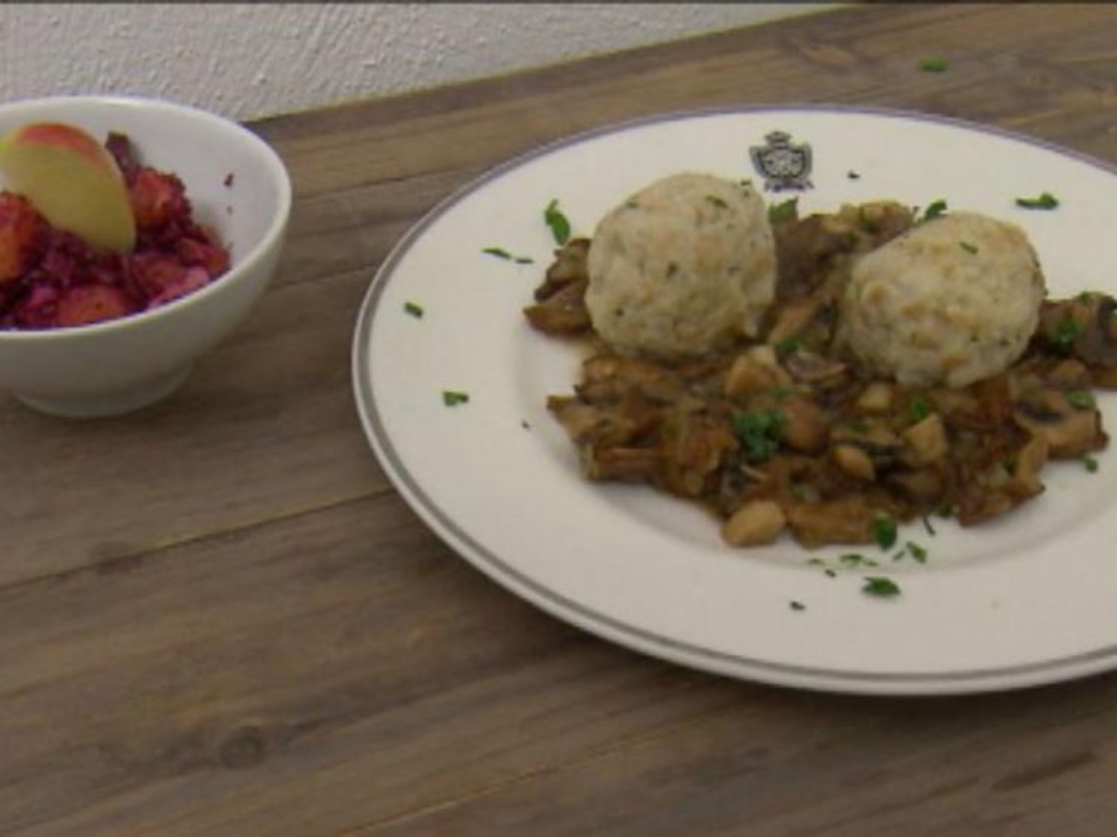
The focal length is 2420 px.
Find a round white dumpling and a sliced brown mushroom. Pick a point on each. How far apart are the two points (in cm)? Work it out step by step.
Round white dumpling: at (944, 301), depth ≈ 76.4 cm
Sliced brown mushroom: at (1059, 423), depth ≈ 77.2 cm
Gap across the image ≈ 5.4 cm
Depth gap = 77.2 - 76.4 = 0.8 cm
Total distance = √(gap across the image² + depth gap²) = √(5.4² + 0.8²) = 5.5 cm
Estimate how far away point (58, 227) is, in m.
0.799
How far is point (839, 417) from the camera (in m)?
0.778
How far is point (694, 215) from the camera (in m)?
0.777
